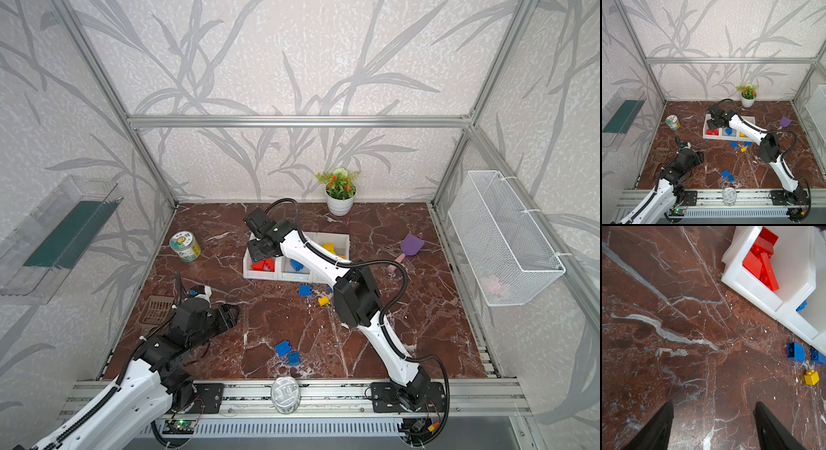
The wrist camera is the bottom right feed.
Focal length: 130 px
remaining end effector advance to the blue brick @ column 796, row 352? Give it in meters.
approximately 0.153m

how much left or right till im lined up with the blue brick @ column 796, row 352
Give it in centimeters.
right 17.0cm

